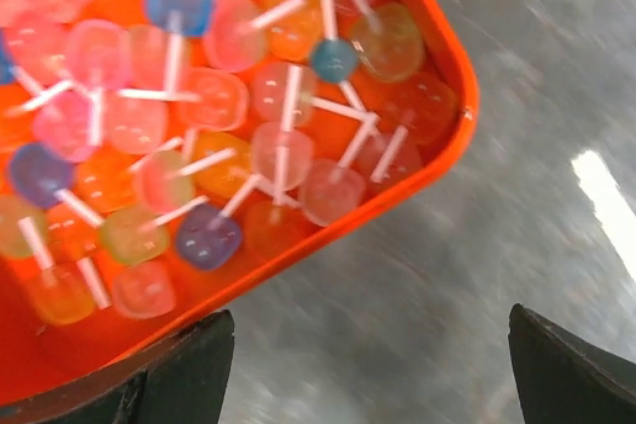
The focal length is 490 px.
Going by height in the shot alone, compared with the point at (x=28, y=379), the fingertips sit higher.
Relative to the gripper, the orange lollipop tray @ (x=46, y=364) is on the left.
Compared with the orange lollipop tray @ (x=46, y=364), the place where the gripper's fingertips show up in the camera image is higher.
